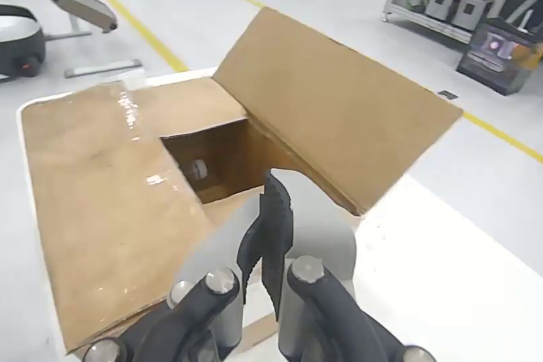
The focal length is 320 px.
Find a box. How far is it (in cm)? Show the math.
Pixel: (132, 177)
Edges: (39, 233), (387, 69)
Size in pixels = sqrt((387 - 39)^2 + (233 - 69)^2) = 385 px
Real size: about 34.5 cm
Depth = focal length * real size / size in pixels = 320 * 34.5 / 385 = 28.7 cm
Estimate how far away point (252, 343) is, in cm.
36.0
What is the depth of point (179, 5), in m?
3.139
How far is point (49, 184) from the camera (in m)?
0.286
